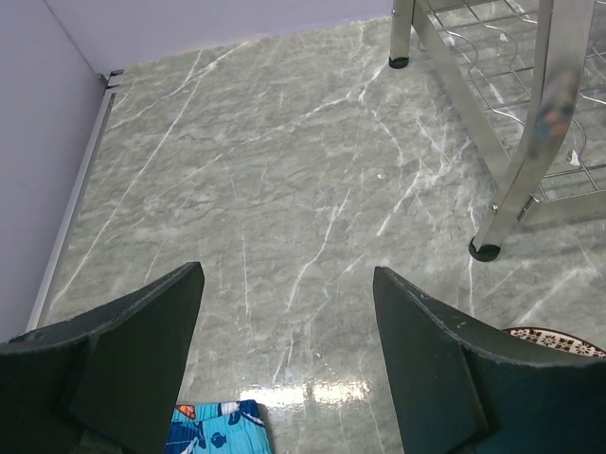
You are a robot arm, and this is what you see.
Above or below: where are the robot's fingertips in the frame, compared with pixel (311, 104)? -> below
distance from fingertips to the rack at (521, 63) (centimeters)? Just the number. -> 41.8
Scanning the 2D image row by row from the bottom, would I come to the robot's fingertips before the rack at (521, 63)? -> yes
